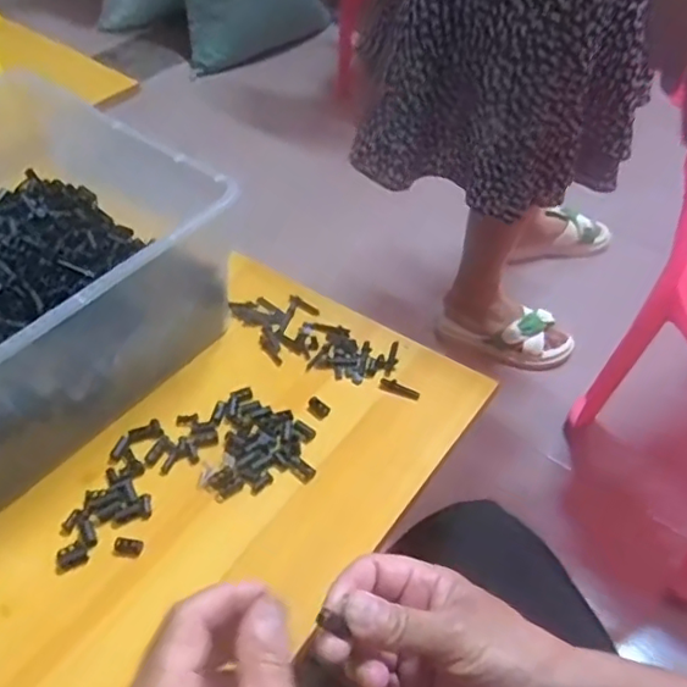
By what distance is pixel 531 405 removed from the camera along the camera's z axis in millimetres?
1112

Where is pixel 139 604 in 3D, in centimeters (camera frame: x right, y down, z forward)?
(-13.8, 17.9, 46.7)

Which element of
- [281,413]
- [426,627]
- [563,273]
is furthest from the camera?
[563,273]

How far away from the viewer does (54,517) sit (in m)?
0.511

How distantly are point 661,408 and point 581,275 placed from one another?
434 mm

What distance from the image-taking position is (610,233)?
4.505 feet

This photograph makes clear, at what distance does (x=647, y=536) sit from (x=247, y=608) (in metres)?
0.853

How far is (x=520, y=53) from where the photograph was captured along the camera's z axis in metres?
0.734

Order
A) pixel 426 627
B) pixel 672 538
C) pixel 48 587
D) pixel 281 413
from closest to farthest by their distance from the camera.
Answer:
pixel 426 627 < pixel 48 587 < pixel 281 413 < pixel 672 538

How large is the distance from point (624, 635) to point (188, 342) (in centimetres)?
77.2

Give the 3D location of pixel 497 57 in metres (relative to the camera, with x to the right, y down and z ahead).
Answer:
(0.166, -0.306, 0.747)

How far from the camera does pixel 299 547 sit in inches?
19.73

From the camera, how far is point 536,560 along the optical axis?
20.16 inches

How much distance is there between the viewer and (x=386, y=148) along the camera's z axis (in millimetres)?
859

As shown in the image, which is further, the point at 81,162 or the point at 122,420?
the point at 81,162

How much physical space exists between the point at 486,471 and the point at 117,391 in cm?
63.9

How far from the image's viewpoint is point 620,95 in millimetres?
794

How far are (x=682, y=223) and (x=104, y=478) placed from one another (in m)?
0.706

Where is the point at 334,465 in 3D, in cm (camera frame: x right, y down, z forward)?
(-0.6, 9.5, 52.4)

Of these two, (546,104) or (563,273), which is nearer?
(546,104)

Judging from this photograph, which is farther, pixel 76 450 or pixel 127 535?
pixel 76 450

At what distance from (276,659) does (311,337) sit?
0.340 metres

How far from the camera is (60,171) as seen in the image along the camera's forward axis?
688 millimetres
